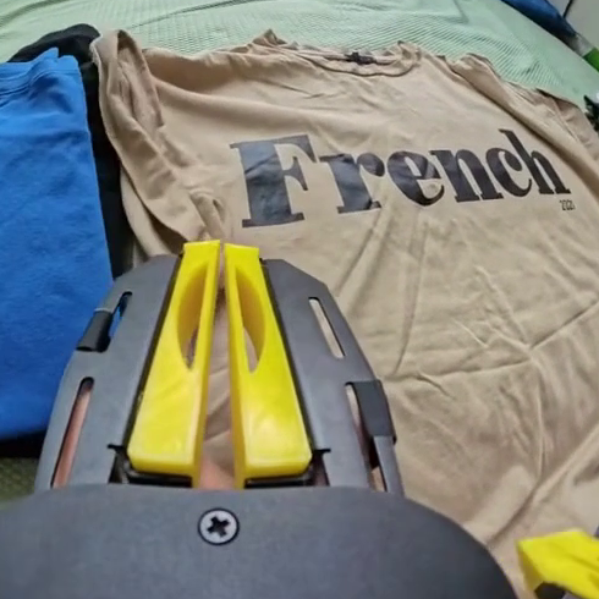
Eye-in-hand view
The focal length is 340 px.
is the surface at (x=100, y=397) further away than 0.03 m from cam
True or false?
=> True.
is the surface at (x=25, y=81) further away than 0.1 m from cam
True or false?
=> True.
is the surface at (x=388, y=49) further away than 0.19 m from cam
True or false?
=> True.
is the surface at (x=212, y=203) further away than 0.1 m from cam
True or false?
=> True.
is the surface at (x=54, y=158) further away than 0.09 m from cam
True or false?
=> True.
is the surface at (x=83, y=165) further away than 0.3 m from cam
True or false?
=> False.
